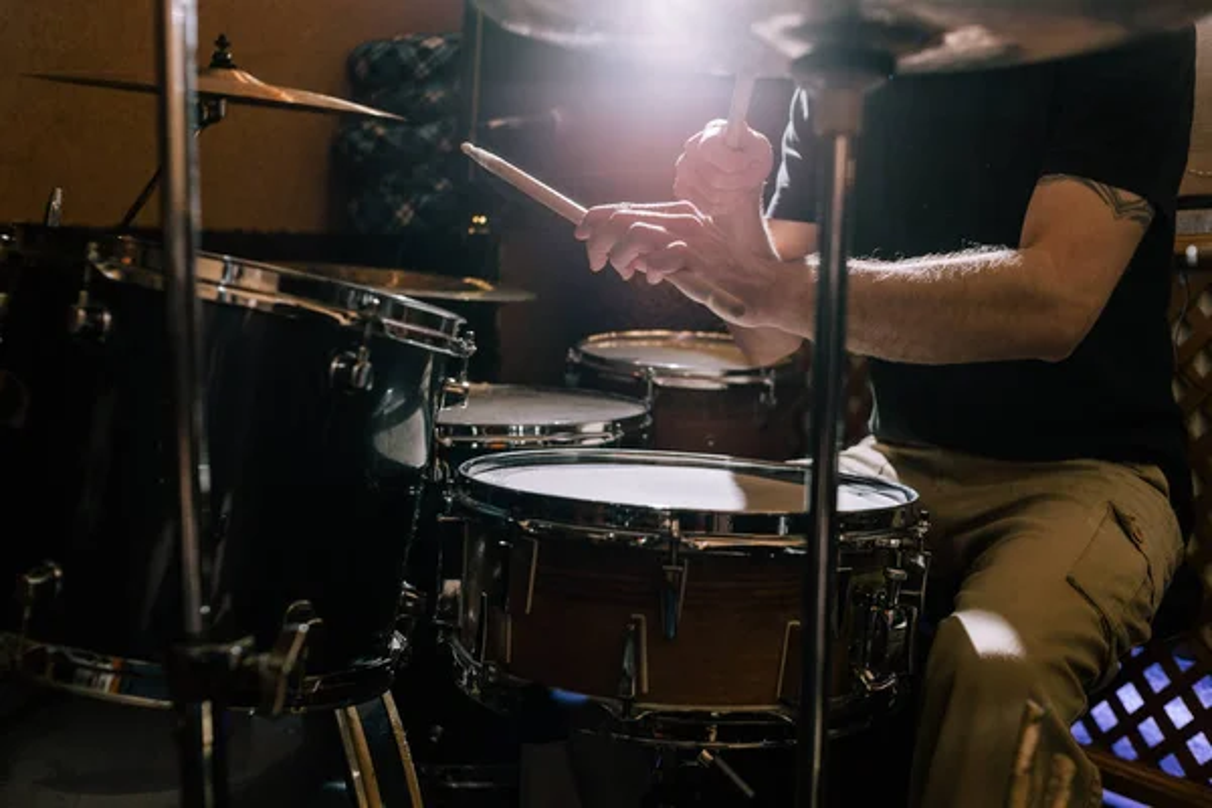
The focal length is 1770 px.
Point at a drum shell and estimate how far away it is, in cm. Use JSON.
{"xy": [629, 584], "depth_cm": 137.6}
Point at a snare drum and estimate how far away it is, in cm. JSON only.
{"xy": [677, 588], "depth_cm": 136.1}
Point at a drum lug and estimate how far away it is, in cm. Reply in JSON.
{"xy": [887, 635], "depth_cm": 142.8}
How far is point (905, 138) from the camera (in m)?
1.76
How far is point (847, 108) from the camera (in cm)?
110.8
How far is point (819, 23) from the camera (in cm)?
109.3
